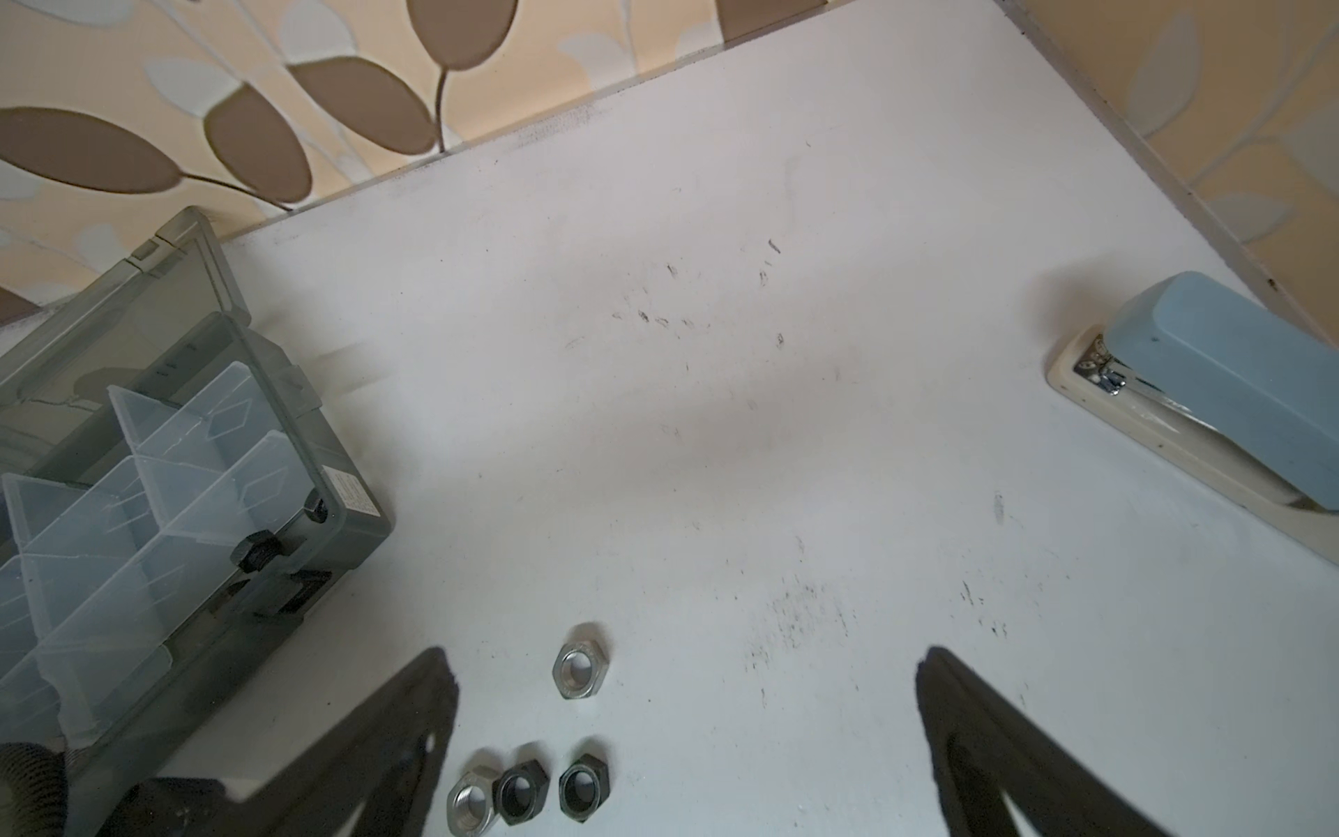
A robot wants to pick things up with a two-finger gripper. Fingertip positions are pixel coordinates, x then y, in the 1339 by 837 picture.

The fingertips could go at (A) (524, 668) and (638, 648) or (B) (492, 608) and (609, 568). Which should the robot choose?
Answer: A

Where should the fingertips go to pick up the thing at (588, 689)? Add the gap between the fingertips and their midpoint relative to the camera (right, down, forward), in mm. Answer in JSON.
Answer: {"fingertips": [[556, 612], [605, 732]], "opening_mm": 60, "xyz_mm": [-53, 126, 244]}

